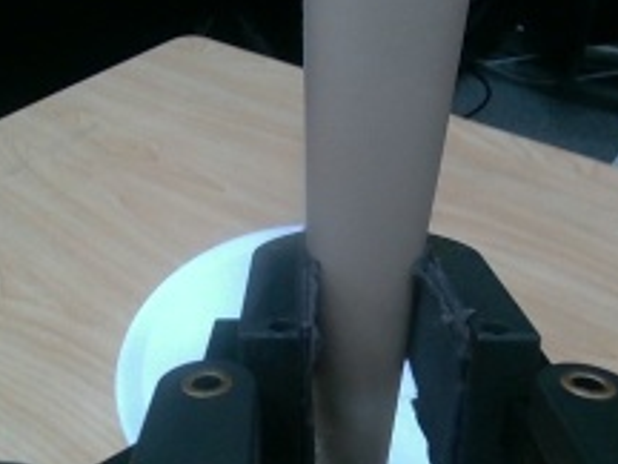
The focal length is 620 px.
### distance from the spot at (x=381, y=431) to the handle seen at (x=367, y=273) (cm)? A rough figure will do.
approx 4 cm

### Compare the depth of the handle seen at (x=367, y=273) and the spot at (x=613, y=107). Which is farther?
The spot at (x=613, y=107) is further away.

### What's the depth to the spot at (x=381, y=431) (cm)? A rough figure will do.
The spot at (x=381, y=431) sits about 11 cm away.

### Tell which is farther away: the spot at (x=479, y=101) or the spot at (x=559, y=307).
The more distant is the spot at (x=479, y=101).

### Is the camera more than 300 cm away from the spot at (x=513, y=52)?
No

### Which is the more faraway one, the spot at (x=32, y=224) or the spot at (x=596, y=41)?
The spot at (x=596, y=41) lies farther out.

